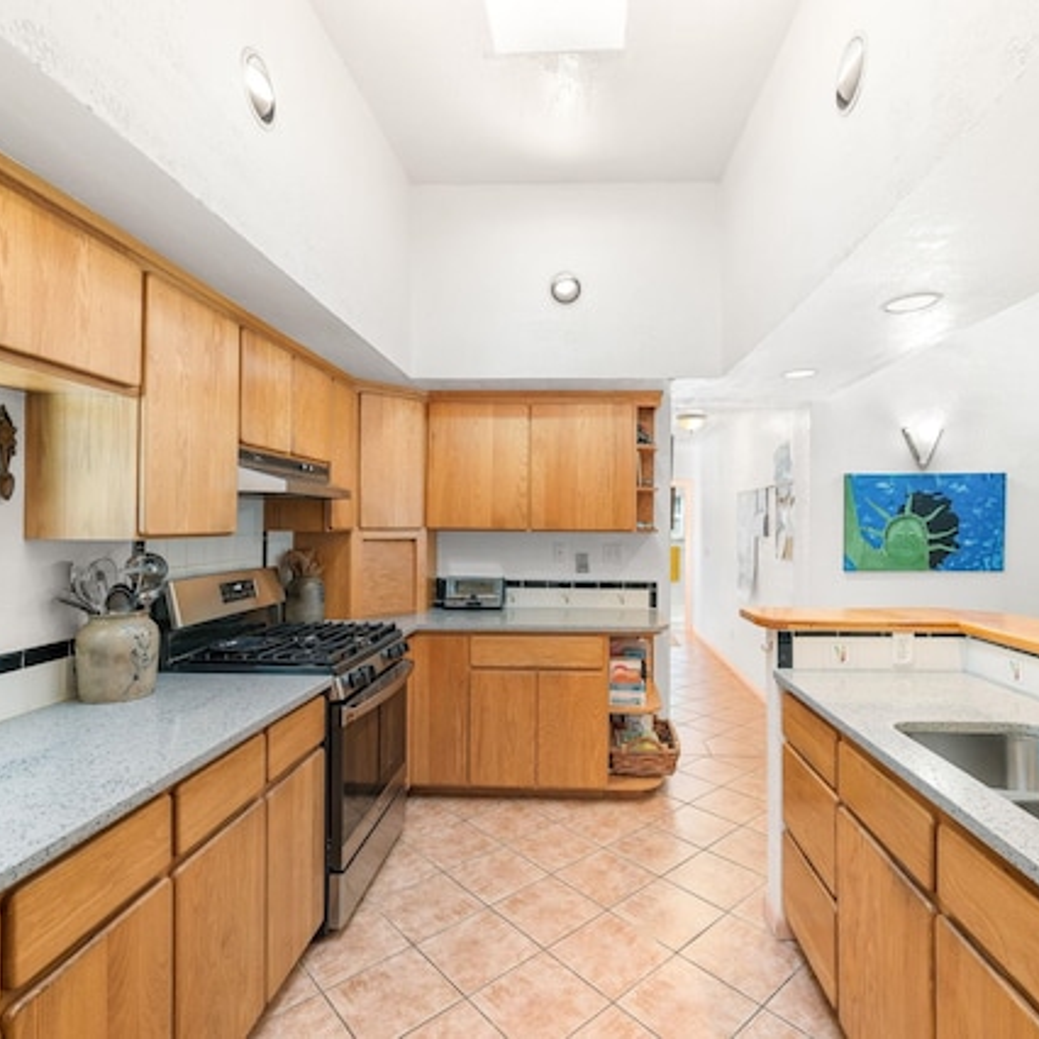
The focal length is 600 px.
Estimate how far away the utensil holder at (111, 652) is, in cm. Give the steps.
Endpoints: (115, 613), (115, 703)
Real size ≈ 25.4 cm
Apparent size = 703 - 613 = 90 px
Distance = focal length × real size / apparent size = 600 × 25.4 / 90 = 169.3 cm
